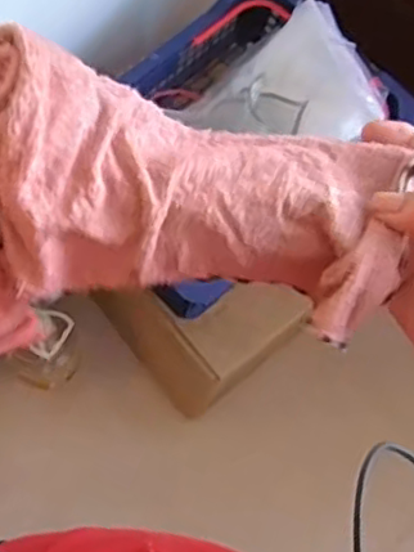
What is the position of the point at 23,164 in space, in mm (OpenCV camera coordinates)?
(-81, -50, 341)

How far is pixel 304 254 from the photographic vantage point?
1.318 feet

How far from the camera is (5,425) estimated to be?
1.48 meters

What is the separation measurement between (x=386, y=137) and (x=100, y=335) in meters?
1.11

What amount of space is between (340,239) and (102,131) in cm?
12.6

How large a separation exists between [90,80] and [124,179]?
0.05m

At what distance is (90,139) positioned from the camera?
0.36 metres

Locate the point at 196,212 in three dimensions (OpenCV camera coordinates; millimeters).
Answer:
(-6, -30, 377)

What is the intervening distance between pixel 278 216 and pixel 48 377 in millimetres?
1088

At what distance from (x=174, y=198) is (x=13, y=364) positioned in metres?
0.96

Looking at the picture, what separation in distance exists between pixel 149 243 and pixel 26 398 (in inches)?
46.23

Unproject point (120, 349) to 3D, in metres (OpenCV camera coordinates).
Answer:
(-0.167, 0.139, 1.507)

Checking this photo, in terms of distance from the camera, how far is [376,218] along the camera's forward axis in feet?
1.30

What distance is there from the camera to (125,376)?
1515mm

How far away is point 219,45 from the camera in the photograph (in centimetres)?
103.4

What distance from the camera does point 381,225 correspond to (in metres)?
0.40

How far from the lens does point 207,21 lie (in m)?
0.95

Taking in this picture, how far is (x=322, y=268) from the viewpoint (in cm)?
40.3
